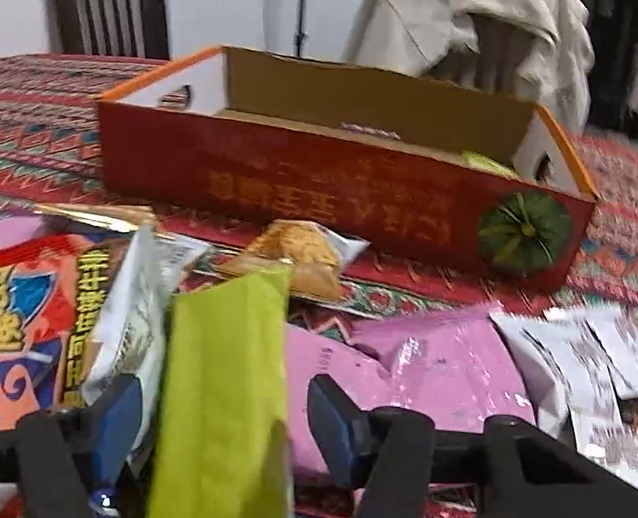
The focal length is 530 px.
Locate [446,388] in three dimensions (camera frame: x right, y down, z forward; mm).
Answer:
(54, 53, 213)

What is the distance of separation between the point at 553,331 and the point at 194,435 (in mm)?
193

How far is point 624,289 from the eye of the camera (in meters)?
0.34

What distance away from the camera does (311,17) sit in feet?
5.73

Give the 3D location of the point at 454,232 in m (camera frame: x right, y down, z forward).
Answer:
(0.082, -0.016, 0.311)

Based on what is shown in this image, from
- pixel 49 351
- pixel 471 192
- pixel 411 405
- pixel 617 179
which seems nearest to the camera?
pixel 49 351

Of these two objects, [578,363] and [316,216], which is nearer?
[578,363]

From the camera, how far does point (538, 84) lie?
1.07 m

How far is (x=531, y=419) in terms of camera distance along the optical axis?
20.2cm

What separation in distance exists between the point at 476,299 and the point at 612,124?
129.07 inches

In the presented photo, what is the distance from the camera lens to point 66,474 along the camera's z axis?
0.216ft

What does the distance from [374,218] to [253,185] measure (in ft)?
0.25

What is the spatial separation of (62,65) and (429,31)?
0.78 m

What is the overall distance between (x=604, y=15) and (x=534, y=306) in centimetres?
309.9

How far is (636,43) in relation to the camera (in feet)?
8.36

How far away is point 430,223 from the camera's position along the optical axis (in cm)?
31.1

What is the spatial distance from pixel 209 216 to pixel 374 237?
0.11 metres

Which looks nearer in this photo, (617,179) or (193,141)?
(193,141)

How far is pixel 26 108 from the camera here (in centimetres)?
51.1

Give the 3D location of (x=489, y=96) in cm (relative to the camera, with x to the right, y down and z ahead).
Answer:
(16.6, -15.1, 47.2)

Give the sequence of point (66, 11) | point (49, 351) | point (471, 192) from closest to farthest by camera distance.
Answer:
point (49, 351), point (471, 192), point (66, 11)

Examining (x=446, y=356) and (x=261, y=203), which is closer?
(x=446, y=356)

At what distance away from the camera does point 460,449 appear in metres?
0.09
